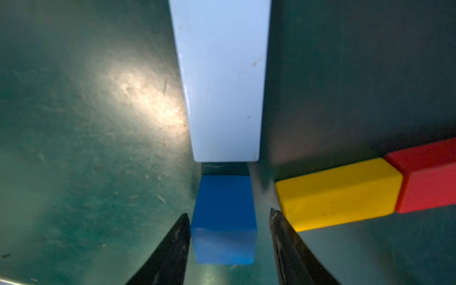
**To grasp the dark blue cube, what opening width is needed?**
I'd estimate 2.9 centimeters.

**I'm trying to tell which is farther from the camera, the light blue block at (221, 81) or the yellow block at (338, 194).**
That would be the yellow block.

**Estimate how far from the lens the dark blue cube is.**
Maybe 7.4 centimeters.

